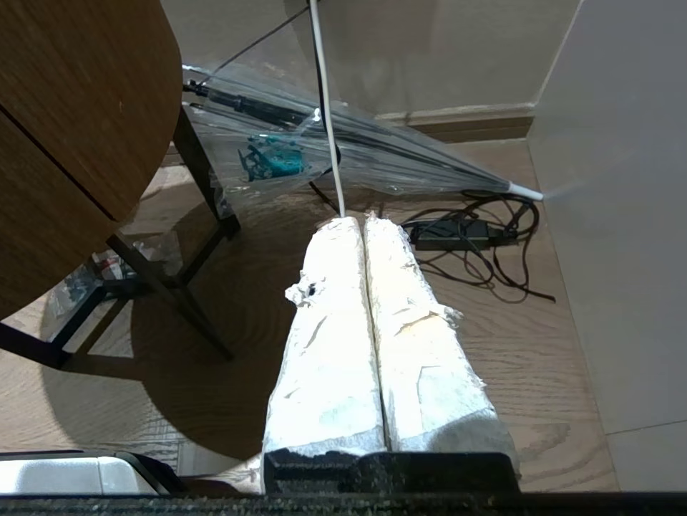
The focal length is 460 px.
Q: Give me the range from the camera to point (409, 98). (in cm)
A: 77.7 cm
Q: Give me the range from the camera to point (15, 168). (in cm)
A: 23.0 cm
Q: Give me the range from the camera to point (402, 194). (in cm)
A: 81.9 cm
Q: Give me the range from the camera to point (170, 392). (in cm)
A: 69.3 cm
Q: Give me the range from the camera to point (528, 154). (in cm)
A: 84.8 cm
